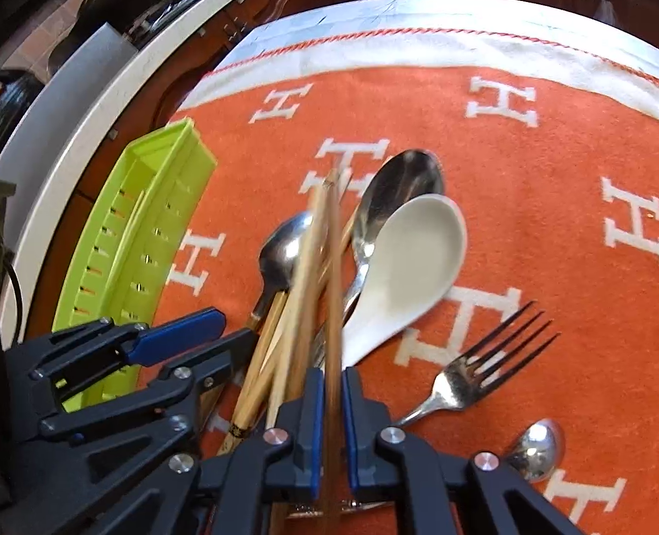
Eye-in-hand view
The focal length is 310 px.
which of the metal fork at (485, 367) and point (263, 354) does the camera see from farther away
point (263, 354)
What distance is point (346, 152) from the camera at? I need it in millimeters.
approximately 181 mm
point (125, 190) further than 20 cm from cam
yes
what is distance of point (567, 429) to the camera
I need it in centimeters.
approximately 8.4 cm
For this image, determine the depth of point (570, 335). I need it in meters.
approximately 0.098 m
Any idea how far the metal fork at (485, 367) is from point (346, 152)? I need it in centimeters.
approximately 14.3 cm
